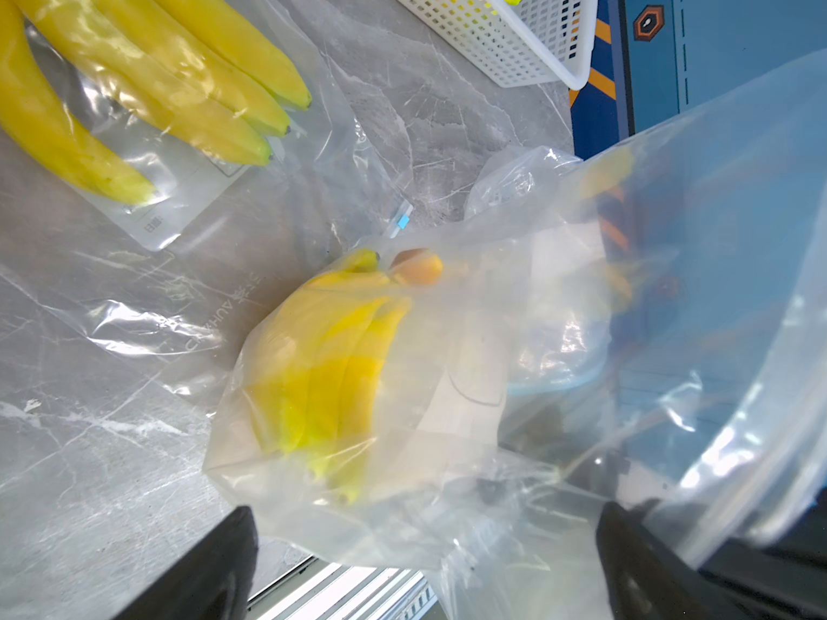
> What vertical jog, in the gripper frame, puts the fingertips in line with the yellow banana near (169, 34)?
13.6 centimetres up
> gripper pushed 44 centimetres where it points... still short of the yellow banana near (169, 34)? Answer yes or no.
No
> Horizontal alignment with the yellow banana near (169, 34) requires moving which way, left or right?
Left
